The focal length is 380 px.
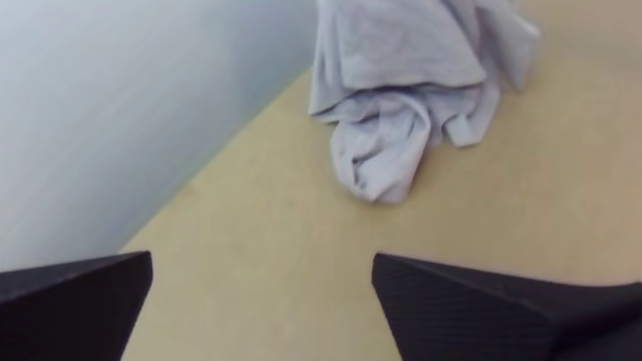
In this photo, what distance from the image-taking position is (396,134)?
12.56 inches

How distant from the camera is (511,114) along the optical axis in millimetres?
322

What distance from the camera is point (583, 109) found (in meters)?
0.288

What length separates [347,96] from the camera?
337mm

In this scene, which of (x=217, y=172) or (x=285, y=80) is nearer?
(x=217, y=172)

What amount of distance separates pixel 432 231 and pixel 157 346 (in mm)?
256

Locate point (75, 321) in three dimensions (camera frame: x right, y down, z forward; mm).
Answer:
(-48, 29, 60)

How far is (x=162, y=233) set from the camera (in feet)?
1.306

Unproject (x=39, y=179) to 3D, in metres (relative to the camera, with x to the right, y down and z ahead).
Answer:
(-0.382, 0.003, 0.414)

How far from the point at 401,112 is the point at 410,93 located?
0.020 m

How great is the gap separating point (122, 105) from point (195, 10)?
18.0 centimetres

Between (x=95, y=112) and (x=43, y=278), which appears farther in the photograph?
(x=95, y=112)

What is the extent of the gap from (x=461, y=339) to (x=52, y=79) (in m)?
0.519

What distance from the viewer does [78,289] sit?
62 millimetres

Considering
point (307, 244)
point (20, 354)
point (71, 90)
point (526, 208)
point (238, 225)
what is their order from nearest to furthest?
1. point (20, 354)
2. point (526, 208)
3. point (307, 244)
4. point (238, 225)
5. point (71, 90)

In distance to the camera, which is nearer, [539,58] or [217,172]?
[539,58]

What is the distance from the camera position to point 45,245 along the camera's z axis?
1.447 ft

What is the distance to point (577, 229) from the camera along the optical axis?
0.750 ft

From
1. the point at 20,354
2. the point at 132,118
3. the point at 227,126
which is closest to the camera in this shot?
the point at 20,354

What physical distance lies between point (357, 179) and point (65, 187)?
40.8 centimetres

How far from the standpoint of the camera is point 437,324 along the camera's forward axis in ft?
0.254

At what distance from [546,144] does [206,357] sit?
1.097 ft

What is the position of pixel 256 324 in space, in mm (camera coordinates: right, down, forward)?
(-48, 114, 281)
